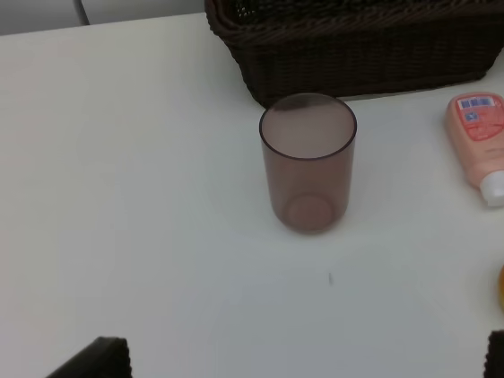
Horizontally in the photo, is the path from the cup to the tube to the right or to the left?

right

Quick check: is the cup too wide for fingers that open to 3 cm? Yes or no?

yes

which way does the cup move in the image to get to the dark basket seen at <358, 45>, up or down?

up

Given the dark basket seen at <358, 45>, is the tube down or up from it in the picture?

down

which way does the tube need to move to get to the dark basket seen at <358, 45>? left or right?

left

